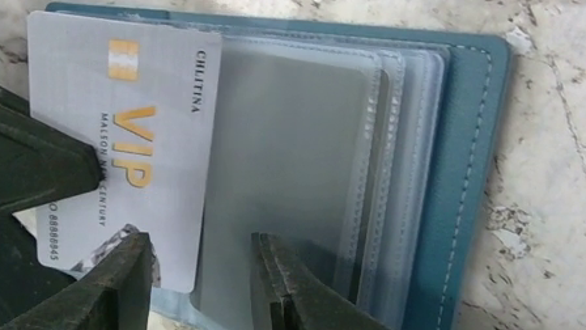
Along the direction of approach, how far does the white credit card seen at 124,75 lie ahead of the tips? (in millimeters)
43 millimeters.

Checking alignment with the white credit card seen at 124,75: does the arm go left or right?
Left.

